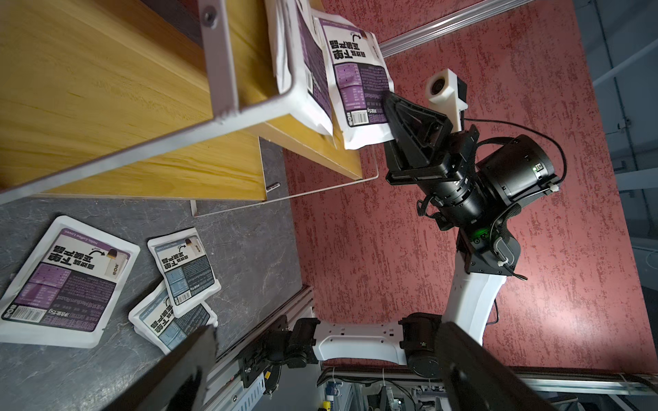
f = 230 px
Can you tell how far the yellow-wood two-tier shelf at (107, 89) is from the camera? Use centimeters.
It's about 19.9 centimeters away.

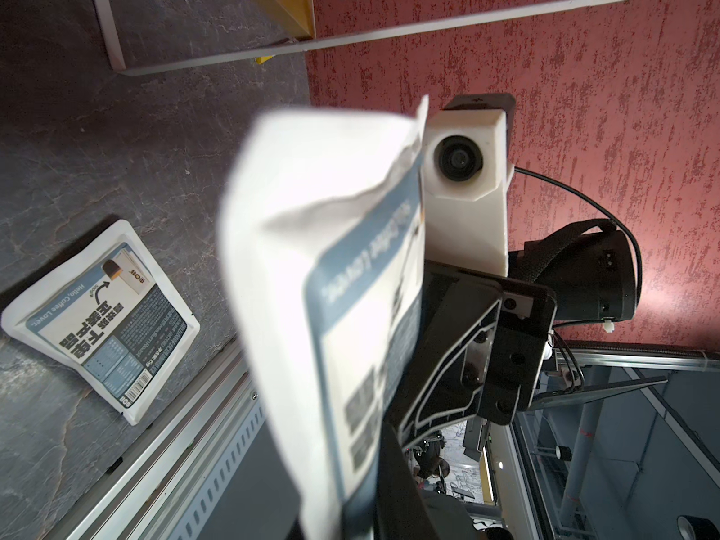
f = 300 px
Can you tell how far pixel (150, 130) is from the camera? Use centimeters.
It's about 26.6 centimeters away.

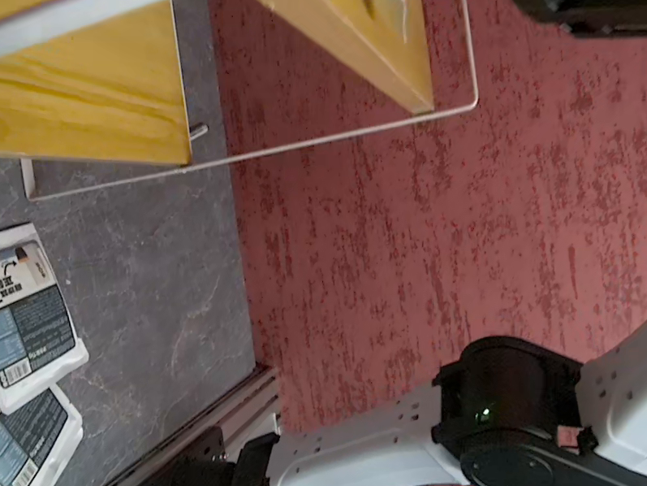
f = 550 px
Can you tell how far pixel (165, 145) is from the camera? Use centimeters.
It's about 36.6 centimeters away.

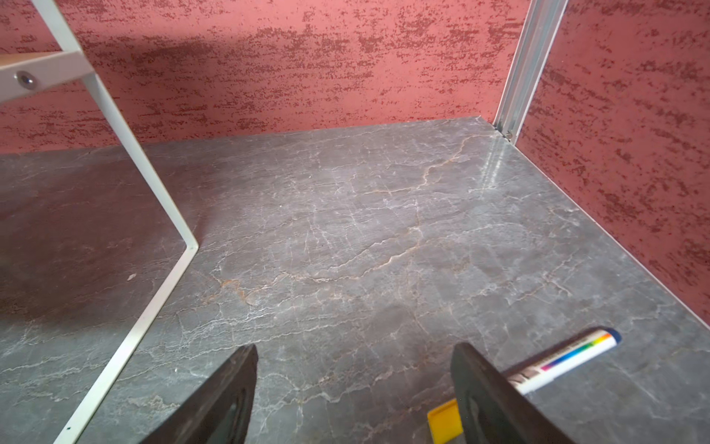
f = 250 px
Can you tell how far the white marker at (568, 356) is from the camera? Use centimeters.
It's about 15.5 centimeters away.

